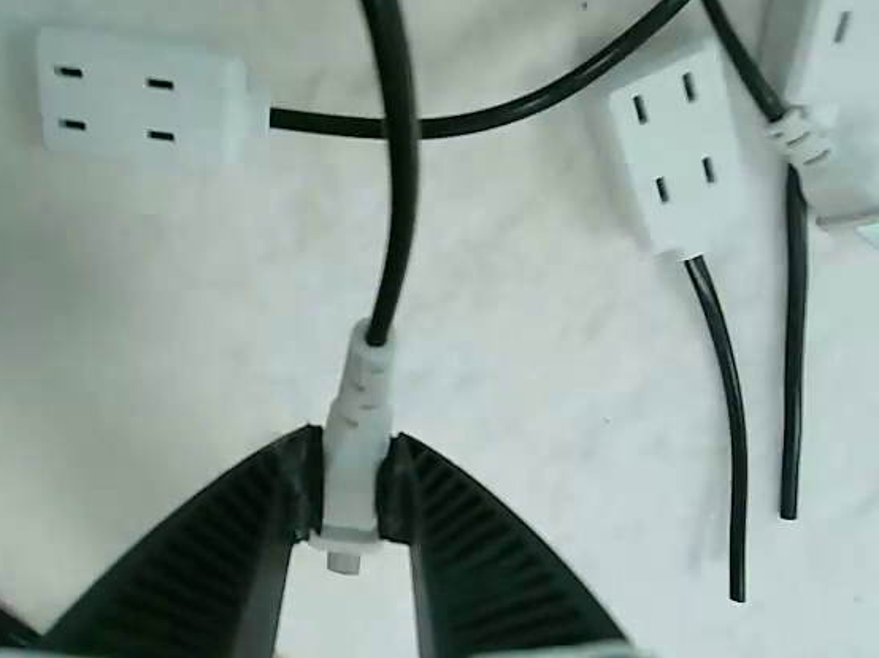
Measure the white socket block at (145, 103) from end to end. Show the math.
Physical size ≈ 5.9 cm
Endpoints: (38, 86), (267, 123)
Size in pixels = sqrt((267 - 38)^2 + (123 - 86)^2) = 232 px
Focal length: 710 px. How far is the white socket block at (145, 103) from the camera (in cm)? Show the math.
Depth = focal length * physical size / size in pixels = 710 * 5.9 / 232 = 18.1 cm
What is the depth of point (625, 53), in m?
0.182
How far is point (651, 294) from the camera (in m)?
0.216
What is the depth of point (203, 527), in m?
0.105
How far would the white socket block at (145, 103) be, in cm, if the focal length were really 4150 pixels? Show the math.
Depth = focal length * physical size / size in pixels = 4150 * 5.9 / 232 = 105.5 cm
